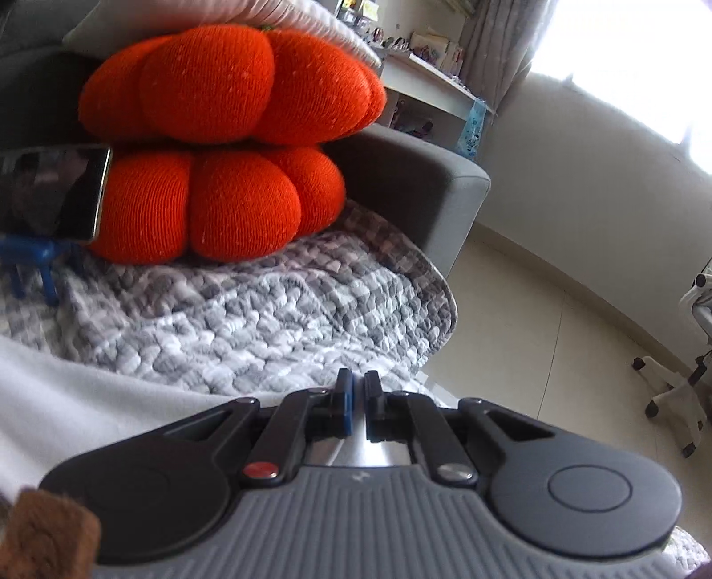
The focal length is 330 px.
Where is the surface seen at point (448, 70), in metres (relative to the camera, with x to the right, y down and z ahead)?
(0.469, -1.165, 1.379)

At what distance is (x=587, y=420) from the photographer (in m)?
0.827

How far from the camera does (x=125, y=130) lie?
22.9cm

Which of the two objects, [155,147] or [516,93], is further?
[516,93]

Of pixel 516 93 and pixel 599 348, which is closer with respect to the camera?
pixel 599 348

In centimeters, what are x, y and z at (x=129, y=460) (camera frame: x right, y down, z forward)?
(-5.0, 3.6, 5.3)

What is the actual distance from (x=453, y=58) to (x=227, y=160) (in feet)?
5.434

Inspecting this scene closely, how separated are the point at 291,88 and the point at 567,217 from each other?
177.4cm

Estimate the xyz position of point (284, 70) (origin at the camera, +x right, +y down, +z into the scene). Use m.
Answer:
(-0.063, -0.191, 0.228)

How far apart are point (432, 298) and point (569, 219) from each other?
157.6cm

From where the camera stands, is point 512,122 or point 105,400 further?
point 512,122

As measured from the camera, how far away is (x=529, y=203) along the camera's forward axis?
5.338ft

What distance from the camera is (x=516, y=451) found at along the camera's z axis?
61mm

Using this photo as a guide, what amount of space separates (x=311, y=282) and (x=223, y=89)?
7.68 inches

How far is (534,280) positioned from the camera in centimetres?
161.1

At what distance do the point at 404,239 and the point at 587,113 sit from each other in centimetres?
168.4

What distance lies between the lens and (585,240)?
1.490 metres

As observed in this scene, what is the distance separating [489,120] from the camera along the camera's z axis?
1476 millimetres

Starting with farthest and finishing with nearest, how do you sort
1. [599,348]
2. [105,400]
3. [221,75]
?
[599,348]
[221,75]
[105,400]

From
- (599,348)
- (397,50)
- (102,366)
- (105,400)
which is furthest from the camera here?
(599,348)

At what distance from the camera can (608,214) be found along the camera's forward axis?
1363 mm

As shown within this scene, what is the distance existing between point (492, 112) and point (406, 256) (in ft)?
4.910

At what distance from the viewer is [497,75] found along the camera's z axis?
1.353m
